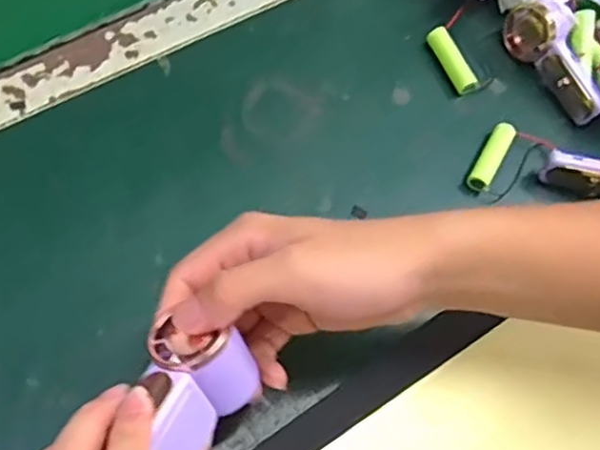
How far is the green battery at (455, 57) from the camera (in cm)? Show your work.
Opposite edges: (433, 28), (471, 92)
True span ≈ 5.2 cm
Span in the image = √((471 − 433)² + (92 − 28)²) = 74 px
Focal length ≈ 680 px
Distance = focal length × true span / span in the image = 680 × 5.2 / 74 = 47.8 cm
